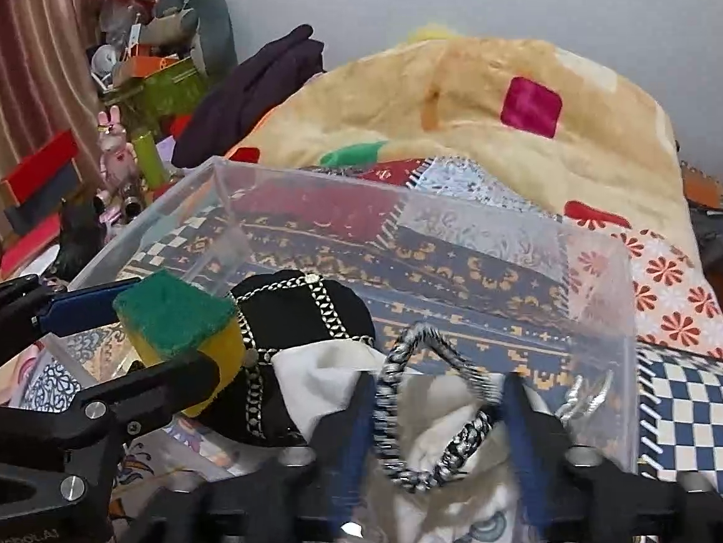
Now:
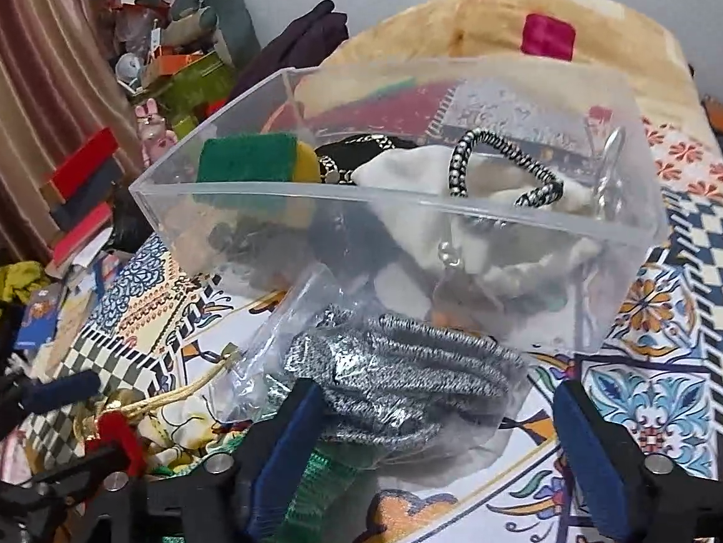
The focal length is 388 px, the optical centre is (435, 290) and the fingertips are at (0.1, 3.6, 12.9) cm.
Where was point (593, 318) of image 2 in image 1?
out of view
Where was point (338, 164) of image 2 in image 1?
[258, 337]
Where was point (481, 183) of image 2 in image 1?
[414, 415]
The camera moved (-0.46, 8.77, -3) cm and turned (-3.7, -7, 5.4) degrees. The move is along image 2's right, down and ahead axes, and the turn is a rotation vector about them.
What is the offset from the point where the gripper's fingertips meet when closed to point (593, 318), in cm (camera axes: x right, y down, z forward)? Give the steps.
In image 1: out of view, so can't triangulate
Depth by eye ~ 13.6 cm
Right of the camera ~ 5.9 cm
Down from the camera ~ 1.1 cm
Offset = (right, down, depth) - fingertips = (5.9, 1.1, 13.6) - (0.1, 3.6, 12.9) = (5.8, -2.5, 0.7) cm
Would the fingertips close on that exact spot? no
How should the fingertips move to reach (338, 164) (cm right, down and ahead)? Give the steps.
In image 1: (258, 337)
Lens distortion: too large to triangulate
Depth by eye ~ 20.7 cm
Right of the camera ~ -5.5 cm
Down from the camera ~ -7.2 cm
Offset = (right, down, depth) - fingertips = (-5.5, -7.2, 20.7) - (0.1, 3.6, 12.9) = (-5.6, -10.8, 7.8) cm
Would the fingertips close on that exact spot? no
